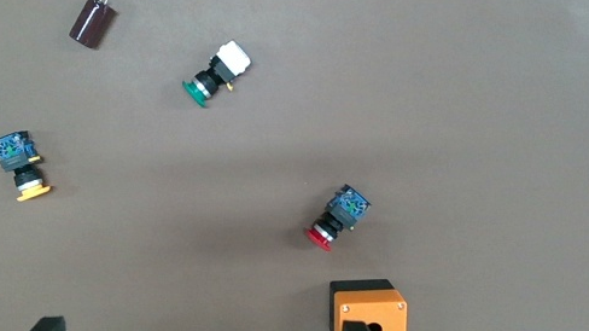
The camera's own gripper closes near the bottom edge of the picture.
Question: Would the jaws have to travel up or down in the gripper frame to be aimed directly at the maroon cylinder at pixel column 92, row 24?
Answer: Up.

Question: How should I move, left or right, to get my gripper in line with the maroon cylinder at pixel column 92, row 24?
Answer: left

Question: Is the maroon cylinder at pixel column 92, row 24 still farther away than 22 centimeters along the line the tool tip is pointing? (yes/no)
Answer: Yes.

